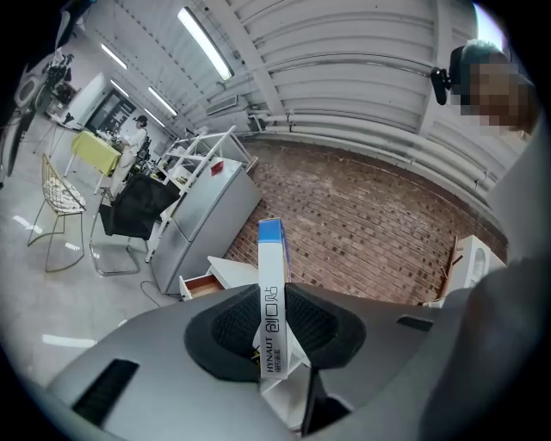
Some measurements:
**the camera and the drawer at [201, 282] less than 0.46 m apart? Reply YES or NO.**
NO

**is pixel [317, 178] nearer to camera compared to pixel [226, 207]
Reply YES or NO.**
NO

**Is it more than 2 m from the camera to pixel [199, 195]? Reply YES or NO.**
NO

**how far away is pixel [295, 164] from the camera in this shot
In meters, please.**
About 1.7 m

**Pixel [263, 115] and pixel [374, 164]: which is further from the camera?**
Pixel [263, 115]

